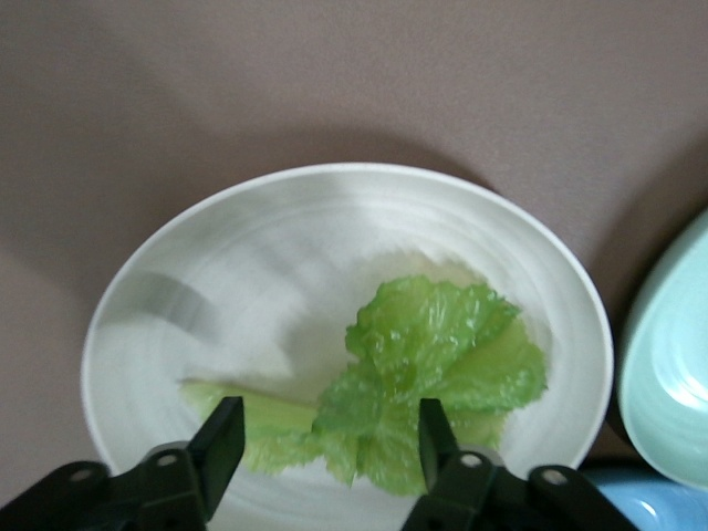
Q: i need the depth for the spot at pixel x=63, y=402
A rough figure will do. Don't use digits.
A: Two hundred eleven millimetres.
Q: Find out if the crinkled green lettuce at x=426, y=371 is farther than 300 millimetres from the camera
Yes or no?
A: No.
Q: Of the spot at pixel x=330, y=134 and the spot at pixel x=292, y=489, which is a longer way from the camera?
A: The spot at pixel x=292, y=489.
